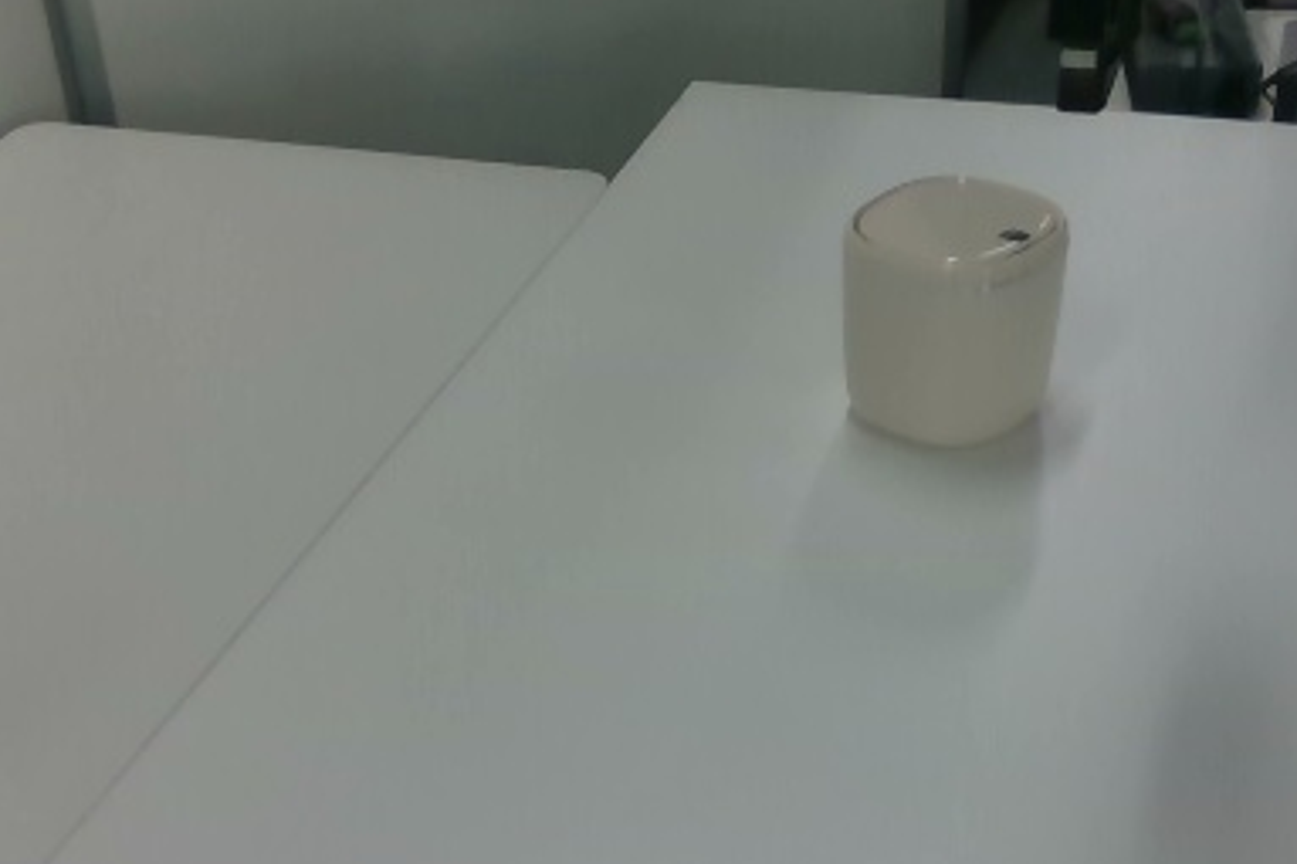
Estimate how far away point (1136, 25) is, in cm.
106.7
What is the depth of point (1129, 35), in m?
1.071
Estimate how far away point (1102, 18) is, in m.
0.952
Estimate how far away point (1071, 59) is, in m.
0.987
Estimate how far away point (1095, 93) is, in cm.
100.0
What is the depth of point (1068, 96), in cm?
99.9
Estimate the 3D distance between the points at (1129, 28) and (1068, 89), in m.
0.101
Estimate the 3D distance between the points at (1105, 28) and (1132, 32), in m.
0.122
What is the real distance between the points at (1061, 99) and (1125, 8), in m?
0.094
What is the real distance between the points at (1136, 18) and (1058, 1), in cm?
12.9
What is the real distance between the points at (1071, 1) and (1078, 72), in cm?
3.3
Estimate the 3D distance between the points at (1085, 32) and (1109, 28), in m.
0.020
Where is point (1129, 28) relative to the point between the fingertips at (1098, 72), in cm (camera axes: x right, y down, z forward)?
2.2, -3.0, 2.5
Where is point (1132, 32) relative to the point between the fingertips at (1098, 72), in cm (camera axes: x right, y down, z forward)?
2.4, -2.8, 2.5
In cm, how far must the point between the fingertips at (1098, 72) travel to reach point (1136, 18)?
4.6
